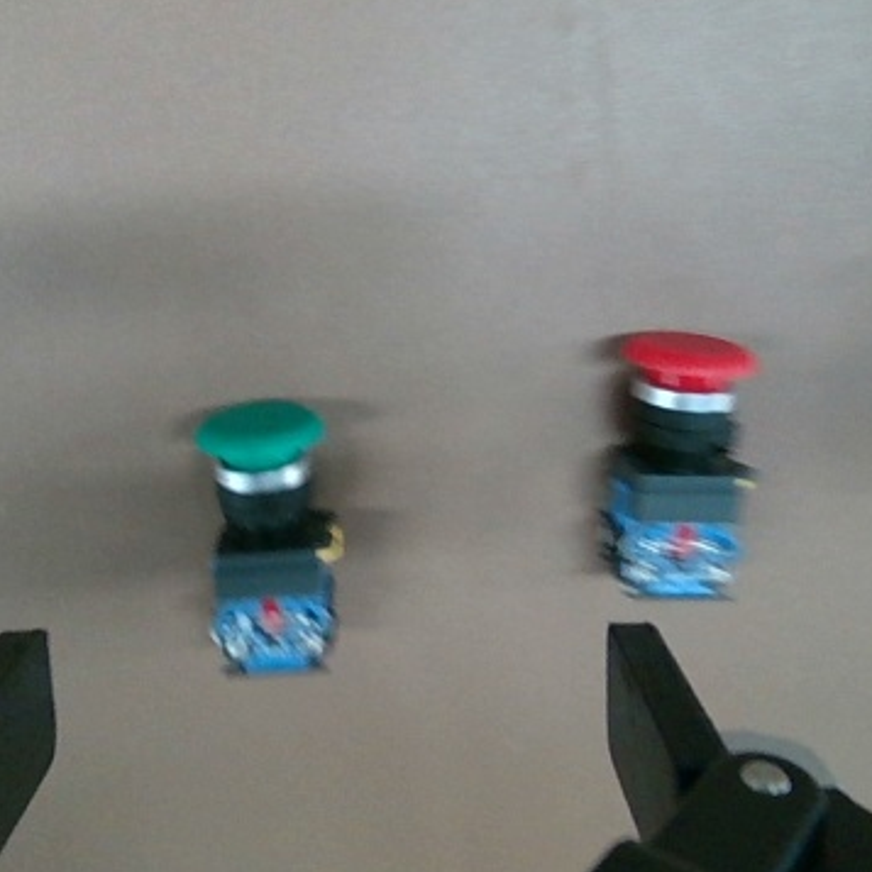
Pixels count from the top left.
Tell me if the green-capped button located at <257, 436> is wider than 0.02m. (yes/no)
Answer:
yes
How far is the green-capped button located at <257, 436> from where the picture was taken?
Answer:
27.7cm or so.
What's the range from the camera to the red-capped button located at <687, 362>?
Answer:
The camera is 27.5cm from the red-capped button located at <687, 362>.
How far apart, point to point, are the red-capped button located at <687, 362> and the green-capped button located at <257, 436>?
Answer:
Looks like 12.7cm.
